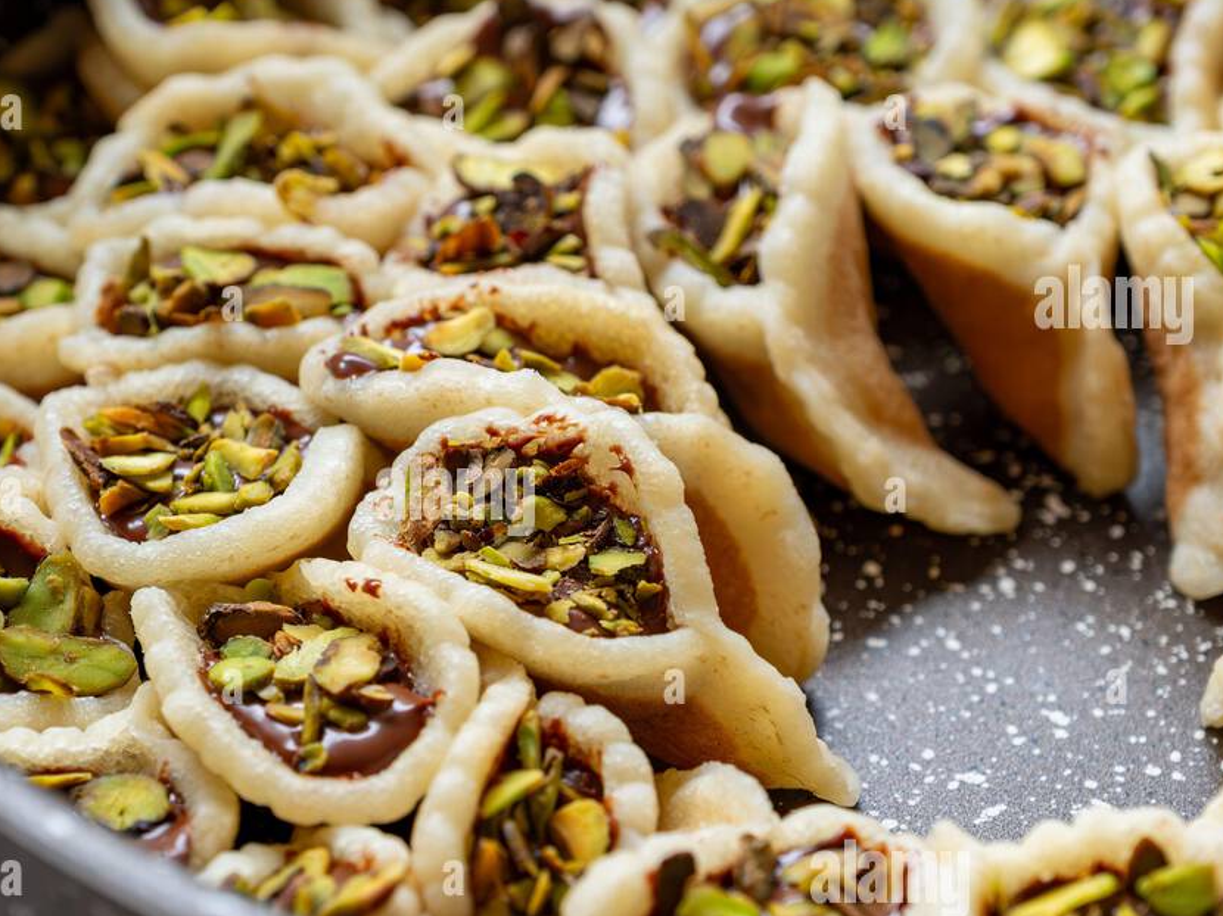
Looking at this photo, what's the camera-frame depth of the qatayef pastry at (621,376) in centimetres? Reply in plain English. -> The qatayef pastry at (621,376) appears at a camera distance of 44.9 cm.
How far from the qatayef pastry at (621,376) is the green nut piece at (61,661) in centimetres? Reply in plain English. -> The actual distance between the green nut piece at (61,661) and the qatayef pastry at (621,376) is close to 9.1 cm.
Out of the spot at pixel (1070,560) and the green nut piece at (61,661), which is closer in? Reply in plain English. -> For the spot at pixel (1070,560) versus the green nut piece at (61,661), closer to the camera is the green nut piece at (61,661).
